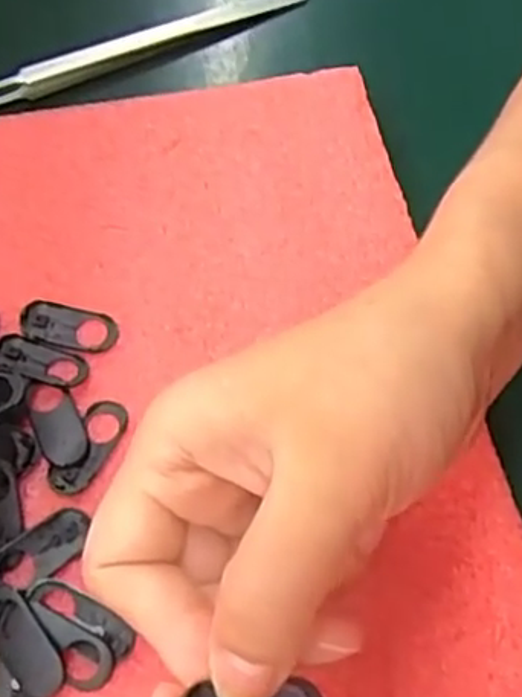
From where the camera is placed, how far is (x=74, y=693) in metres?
0.248

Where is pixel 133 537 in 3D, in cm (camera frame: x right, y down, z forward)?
(-3.0, 4.4, 21.5)

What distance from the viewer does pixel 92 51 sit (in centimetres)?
35.0

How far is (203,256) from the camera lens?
12.25 inches

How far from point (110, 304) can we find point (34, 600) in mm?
97

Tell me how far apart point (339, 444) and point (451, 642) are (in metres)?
0.094

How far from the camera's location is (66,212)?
12.56 inches

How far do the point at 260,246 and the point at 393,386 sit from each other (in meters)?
0.124

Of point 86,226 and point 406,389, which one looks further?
point 86,226

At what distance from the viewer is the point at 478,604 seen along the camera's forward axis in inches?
10.27

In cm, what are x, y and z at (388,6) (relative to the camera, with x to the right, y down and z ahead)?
(5.5, -14.7, 38.5)

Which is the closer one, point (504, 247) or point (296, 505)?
point (296, 505)

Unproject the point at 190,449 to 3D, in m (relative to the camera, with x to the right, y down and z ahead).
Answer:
(-0.016, 0.023, 0.211)

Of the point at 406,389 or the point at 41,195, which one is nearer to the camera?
the point at 406,389

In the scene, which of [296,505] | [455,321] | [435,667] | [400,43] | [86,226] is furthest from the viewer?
[400,43]

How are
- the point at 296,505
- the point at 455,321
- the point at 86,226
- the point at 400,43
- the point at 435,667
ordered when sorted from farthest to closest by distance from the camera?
the point at 400,43 → the point at 86,226 → the point at 435,667 → the point at 455,321 → the point at 296,505

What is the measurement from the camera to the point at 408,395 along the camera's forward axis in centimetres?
20.1

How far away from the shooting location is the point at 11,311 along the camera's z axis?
29.9 cm

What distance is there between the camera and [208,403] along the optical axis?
21.1 cm

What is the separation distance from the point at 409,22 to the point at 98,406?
0.218 metres

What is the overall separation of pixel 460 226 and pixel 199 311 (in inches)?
3.94

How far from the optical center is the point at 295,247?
31.3 cm
